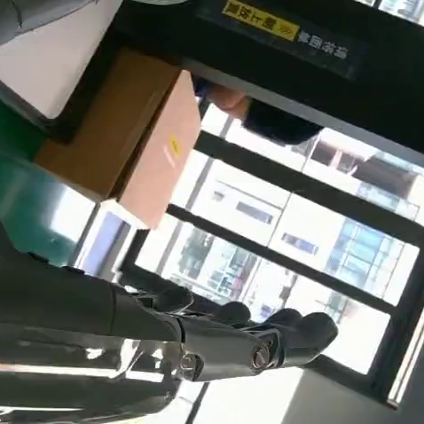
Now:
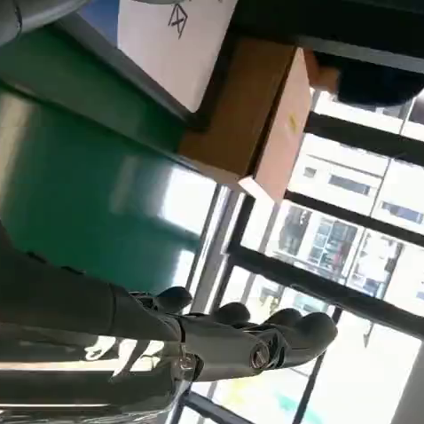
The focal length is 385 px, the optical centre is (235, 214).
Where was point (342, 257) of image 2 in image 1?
[242, 282]
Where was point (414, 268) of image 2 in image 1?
[306, 297]
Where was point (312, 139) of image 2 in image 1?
[219, 165]
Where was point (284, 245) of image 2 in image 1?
[185, 266]
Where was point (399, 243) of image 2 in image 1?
[294, 273]
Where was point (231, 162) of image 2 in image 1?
[93, 180]
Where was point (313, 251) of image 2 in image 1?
[214, 274]
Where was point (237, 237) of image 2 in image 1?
[132, 255]
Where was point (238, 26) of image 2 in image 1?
[119, 34]
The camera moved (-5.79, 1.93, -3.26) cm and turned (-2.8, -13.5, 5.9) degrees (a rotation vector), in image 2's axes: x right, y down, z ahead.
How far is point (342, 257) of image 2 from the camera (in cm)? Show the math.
Match in image 1: (242, 282)
Lens distortion: small
Corrected for the turn = (242, 282) rotated by (2.8, 13.5, -5.9) degrees = (341, 259)
Parallax in y = 259 - 257 = 2 px, too small to triangulate
Depth: about 284.8 cm
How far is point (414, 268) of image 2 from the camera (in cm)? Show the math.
Match in image 1: (306, 297)
Lens distortion: small
Corrected for the turn = (306, 297) rotated by (2.8, 13.5, -5.9) degrees = (413, 270)
Parallax in y = 270 - 268 = 2 px, too small to triangulate
Depth: about 267.8 cm
